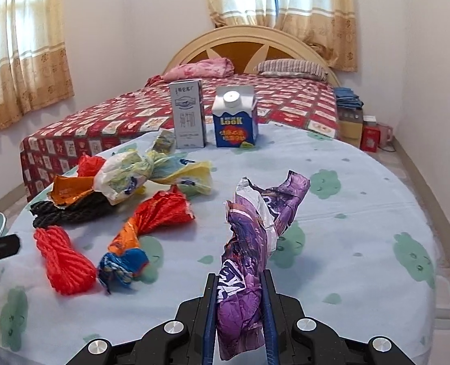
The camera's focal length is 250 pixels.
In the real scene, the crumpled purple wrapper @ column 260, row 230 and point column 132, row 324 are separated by 0.116 meters, point to point.
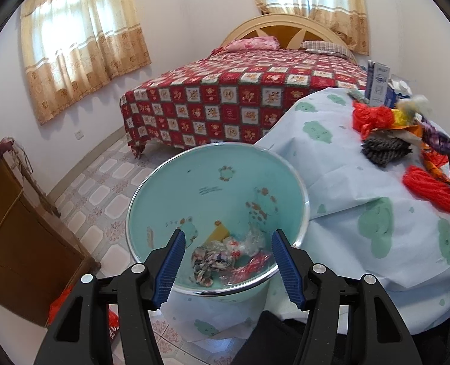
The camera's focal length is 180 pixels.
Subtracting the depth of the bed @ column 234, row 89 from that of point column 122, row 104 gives 0.409 meters.
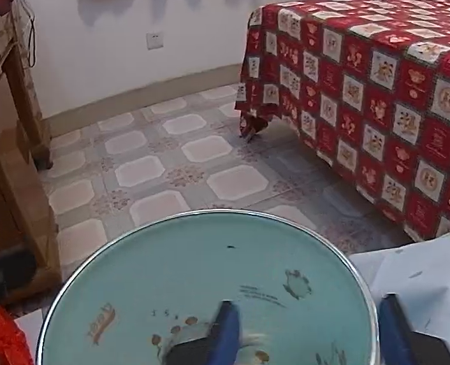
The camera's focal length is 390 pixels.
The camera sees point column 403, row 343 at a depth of 0.085 meters.
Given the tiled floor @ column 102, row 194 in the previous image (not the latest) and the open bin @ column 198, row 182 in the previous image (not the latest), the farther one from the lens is the tiled floor.
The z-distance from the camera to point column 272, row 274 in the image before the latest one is 0.138 meters.
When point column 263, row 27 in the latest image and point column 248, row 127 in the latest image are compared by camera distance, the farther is point column 248, row 127 in the latest image.
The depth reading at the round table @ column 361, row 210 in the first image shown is 0.253 meters.
